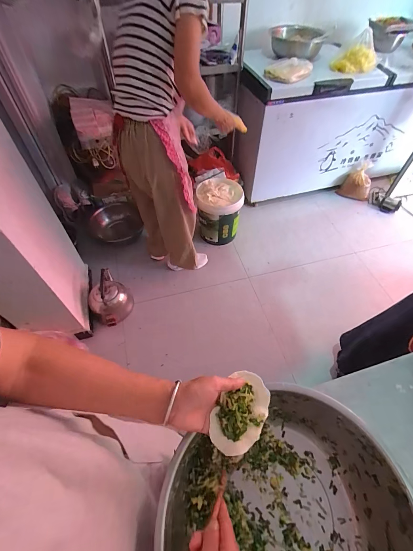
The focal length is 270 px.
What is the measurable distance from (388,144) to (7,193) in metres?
2.233

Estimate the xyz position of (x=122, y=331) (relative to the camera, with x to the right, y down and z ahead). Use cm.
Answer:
(-45.9, 30.8, 151.2)

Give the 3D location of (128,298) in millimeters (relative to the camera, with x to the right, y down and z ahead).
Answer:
(-437, 130, 1547)

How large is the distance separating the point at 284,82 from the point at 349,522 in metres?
1.676

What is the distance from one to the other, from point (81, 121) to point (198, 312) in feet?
4.159

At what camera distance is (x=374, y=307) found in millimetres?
1538

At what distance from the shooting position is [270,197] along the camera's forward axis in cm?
203.1

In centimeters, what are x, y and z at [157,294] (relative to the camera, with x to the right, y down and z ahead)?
(-29.9, 11.4, 166.7)

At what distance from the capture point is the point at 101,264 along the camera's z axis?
1918 mm

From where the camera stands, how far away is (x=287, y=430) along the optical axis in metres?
0.571

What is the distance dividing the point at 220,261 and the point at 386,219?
1.255 meters

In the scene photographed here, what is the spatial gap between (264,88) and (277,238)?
35.88 inches

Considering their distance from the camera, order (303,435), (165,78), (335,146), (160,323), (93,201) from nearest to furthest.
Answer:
1. (303,435)
2. (165,78)
3. (160,323)
4. (335,146)
5. (93,201)

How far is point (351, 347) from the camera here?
112.5 cm

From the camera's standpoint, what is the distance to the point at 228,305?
5.386 feet

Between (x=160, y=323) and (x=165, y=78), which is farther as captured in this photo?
(x=160, y=323)

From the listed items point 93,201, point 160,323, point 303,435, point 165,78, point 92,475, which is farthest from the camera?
point 93,201

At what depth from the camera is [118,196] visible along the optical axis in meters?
1.910

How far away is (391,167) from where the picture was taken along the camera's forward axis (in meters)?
1.954

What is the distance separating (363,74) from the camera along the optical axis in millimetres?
1421

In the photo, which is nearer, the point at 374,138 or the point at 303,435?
the point at 303,435

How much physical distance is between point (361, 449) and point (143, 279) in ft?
4.822

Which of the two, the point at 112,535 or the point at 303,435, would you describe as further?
the point at 303,435
